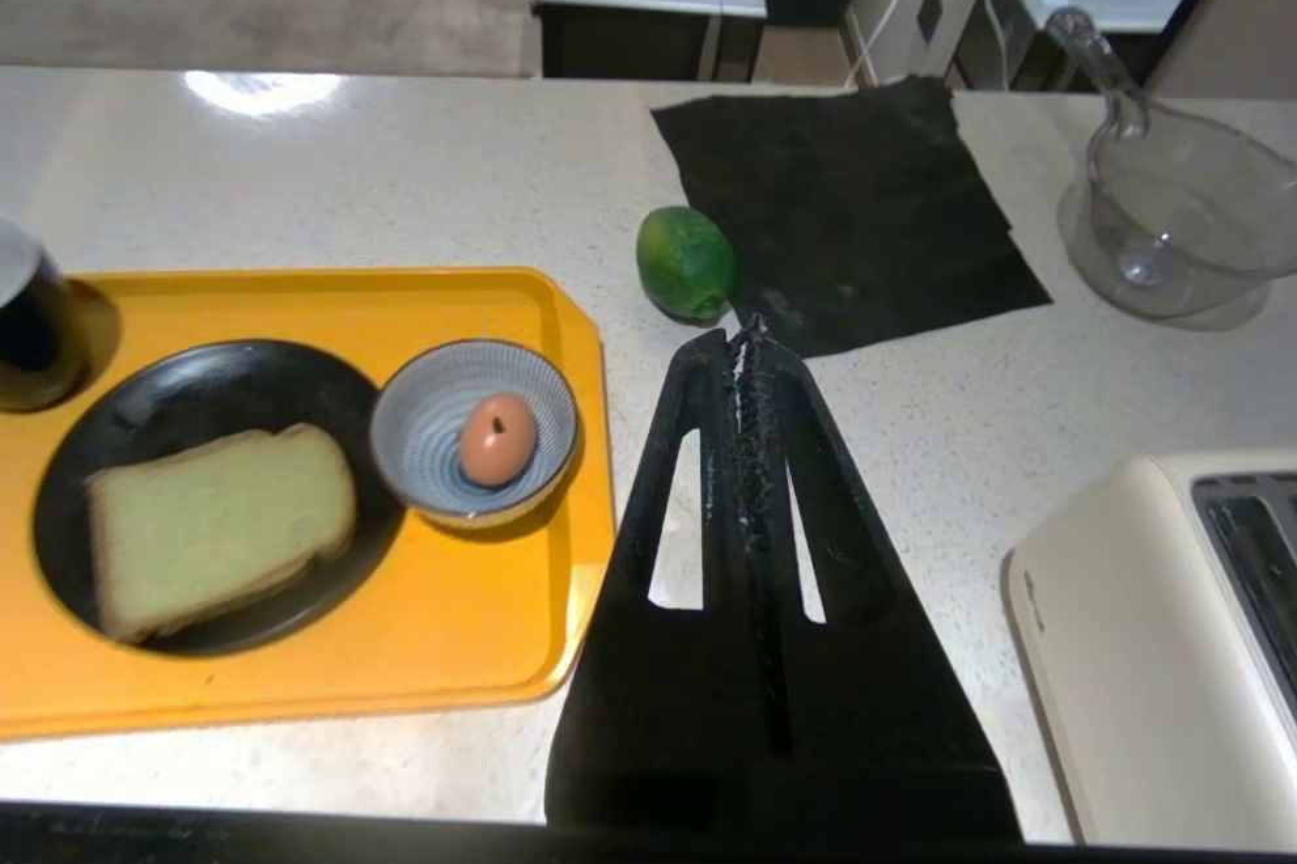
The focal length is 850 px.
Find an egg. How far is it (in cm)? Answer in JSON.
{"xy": [497, 440], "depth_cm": 48.1}
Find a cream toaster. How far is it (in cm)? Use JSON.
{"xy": [1264, 639], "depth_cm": 33.1}
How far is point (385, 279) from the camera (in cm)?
58.5
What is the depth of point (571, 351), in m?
0.554
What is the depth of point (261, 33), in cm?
191.7
